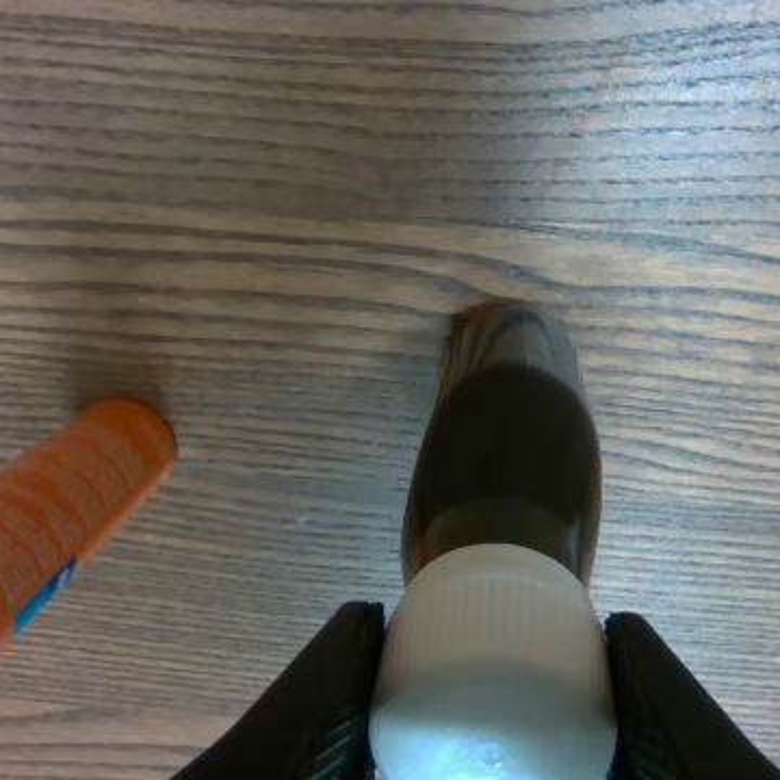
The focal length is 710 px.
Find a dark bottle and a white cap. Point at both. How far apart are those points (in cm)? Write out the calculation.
Dark bottle: pixel (508, 475), depth ≈ 10.9 cm
White cap: pixel (492, 692), depth ≈ 7.5 cm
Difference in the image plane ≈ 1.9 cm
Depth difference = 10.9 − 7.5 = 3.4 cm
Straight-line distance = √(difference in the image plane² + depth difference²) = √(1.9² + 3.4²) = 3.9 cm
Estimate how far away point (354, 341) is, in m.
0.179
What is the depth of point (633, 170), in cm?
16.2
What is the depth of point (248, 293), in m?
0.175
